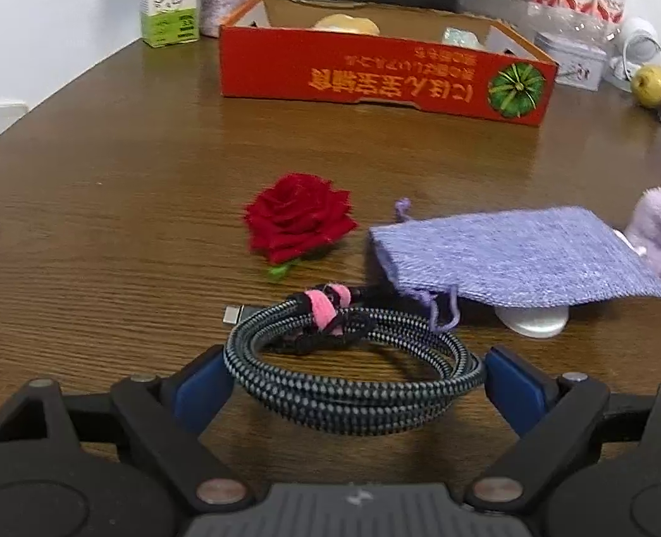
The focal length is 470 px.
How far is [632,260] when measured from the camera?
0.201 m

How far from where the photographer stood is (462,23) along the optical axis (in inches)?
22.32

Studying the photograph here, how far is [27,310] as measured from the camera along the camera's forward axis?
0.206m

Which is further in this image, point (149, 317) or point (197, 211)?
point (197, 211)

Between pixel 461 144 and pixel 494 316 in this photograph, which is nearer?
pixel 494 316

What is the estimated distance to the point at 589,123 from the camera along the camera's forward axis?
475 mm

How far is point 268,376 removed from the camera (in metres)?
0.125

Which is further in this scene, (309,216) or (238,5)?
(238,5)

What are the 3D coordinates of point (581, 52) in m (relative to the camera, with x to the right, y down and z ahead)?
(0.365, -0.313, 0.566)

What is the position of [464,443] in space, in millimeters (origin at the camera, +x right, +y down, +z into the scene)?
(52, 70, 172)

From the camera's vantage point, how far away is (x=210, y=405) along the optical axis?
0.406 ft

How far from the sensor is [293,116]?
0.402m

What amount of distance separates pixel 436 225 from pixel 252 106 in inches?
9.93

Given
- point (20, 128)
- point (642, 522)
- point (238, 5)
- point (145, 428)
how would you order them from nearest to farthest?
point (642, 522)
point (145, 428)
point (20, 128)
point (238, 5)

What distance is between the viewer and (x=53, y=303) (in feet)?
0.699

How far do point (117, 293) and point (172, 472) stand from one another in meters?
0.178

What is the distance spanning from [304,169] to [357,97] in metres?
0.140

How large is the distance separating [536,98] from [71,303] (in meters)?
0.432

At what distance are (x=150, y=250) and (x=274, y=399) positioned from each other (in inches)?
6.28

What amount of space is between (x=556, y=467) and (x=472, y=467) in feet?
0.358

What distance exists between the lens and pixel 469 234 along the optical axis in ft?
0.737

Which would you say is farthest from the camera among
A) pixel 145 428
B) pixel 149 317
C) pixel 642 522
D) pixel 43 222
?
pixel 43 222

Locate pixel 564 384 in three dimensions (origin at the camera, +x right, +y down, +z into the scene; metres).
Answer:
(0.056, 0.029, 0.102)
